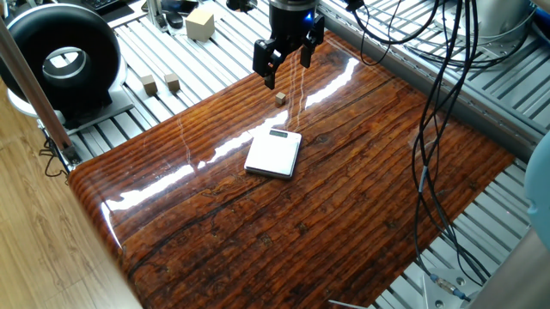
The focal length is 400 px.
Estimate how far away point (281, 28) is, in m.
0.626
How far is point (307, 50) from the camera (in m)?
0.731
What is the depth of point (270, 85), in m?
0.713
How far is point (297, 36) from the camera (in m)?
0.671
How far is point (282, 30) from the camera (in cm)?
62.9
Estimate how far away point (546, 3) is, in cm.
35.3
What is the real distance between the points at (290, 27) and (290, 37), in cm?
4.1
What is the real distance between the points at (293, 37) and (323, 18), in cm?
6.9
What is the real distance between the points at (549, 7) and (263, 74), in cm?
41.2
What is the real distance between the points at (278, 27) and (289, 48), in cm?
4.7
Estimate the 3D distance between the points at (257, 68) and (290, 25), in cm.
9.5
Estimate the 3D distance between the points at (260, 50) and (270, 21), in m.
0.049
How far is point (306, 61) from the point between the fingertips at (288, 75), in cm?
4.4
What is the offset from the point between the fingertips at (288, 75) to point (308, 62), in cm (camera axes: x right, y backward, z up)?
3.7, -0.4, 2.5
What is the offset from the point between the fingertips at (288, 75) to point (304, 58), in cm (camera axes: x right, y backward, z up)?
3.1, -0.6, 3.2
